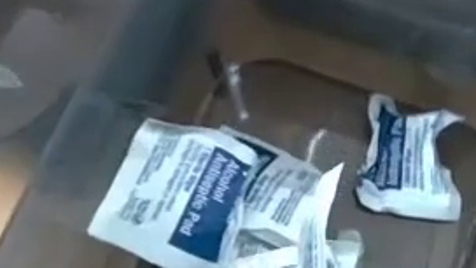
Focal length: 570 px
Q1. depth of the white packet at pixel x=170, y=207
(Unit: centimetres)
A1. 18.6 cm

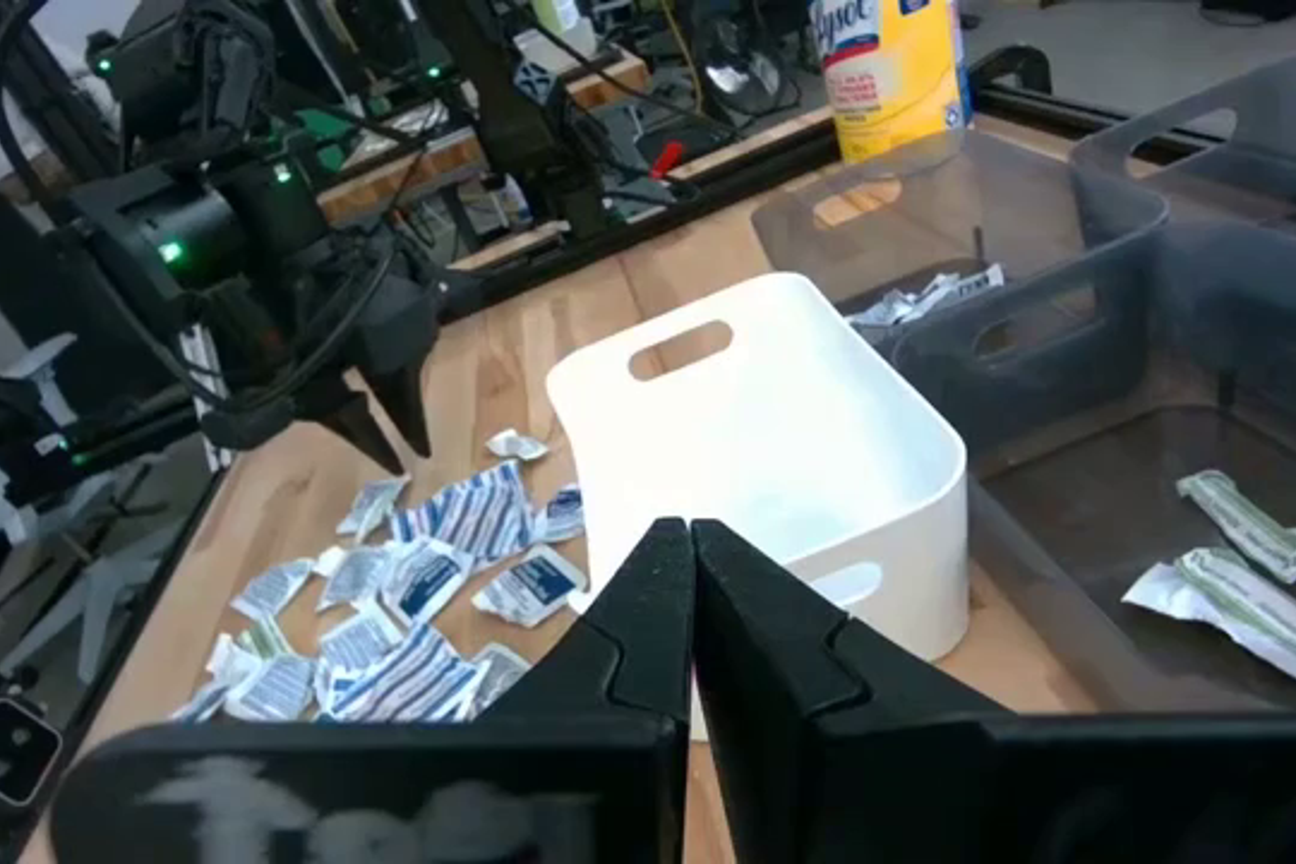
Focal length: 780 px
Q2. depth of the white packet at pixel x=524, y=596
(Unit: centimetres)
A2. 38.6 cm

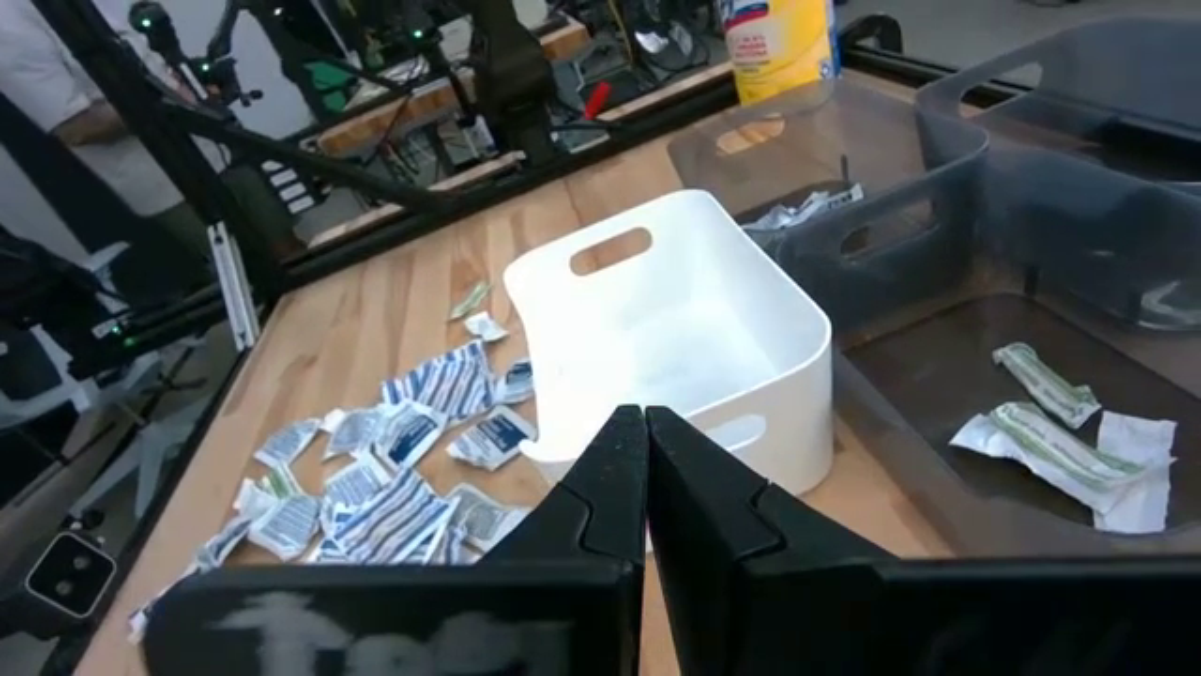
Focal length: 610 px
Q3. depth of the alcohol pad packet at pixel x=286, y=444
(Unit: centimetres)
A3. 46.9 cm

